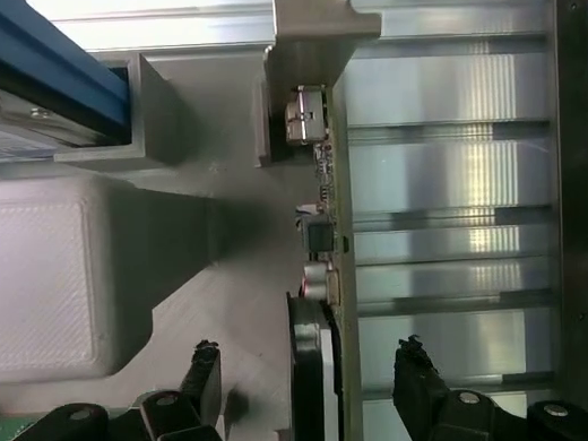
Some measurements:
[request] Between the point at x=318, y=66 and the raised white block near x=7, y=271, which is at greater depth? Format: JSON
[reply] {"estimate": "point at x=318, y=66"}
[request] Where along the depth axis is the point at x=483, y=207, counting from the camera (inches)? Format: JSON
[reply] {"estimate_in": 8.1}
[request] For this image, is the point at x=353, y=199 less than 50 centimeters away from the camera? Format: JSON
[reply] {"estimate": true}
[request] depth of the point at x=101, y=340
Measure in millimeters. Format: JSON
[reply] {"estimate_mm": 59}
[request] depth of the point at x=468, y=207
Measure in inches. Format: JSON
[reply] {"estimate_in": 8.1}
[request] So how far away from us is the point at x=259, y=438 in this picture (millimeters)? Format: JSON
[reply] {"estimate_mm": 200}
